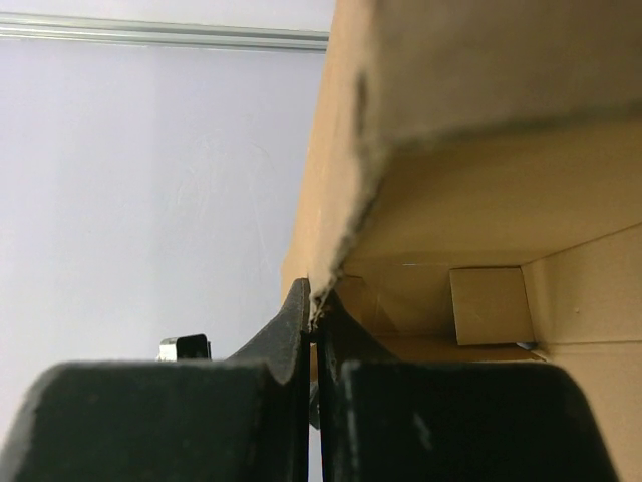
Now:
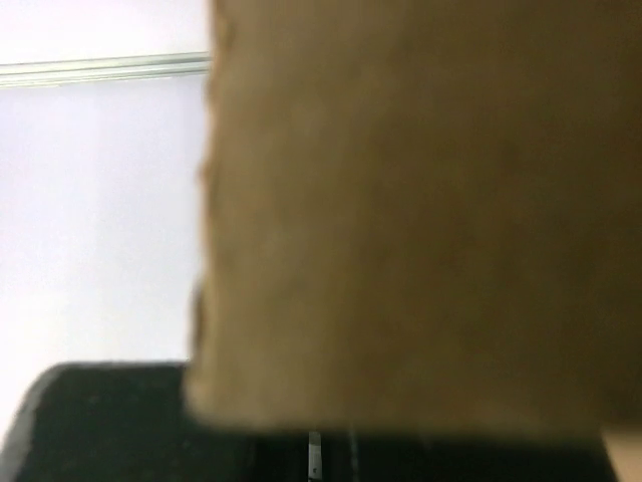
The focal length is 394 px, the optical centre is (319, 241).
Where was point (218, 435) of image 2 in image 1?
on the gripper
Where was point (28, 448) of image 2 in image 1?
on the gripper
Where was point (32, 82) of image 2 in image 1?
out of view
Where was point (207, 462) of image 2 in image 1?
on the gripper
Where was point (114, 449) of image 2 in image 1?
on the gripper
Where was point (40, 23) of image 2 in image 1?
out of view
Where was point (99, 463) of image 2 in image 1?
on the gripper
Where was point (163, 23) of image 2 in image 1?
out of view
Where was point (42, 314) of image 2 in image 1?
out of view
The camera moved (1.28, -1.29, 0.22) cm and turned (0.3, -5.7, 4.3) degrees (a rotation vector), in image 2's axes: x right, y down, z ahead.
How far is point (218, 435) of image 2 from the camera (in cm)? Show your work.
In image 1: it moves with the camera, so can't triangulate
Estimated depth: about 3.1 cm
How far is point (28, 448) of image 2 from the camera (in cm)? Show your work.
In image 1: it moves with the camera, so can't triangulate
Estimated depth: about 3.0 cm
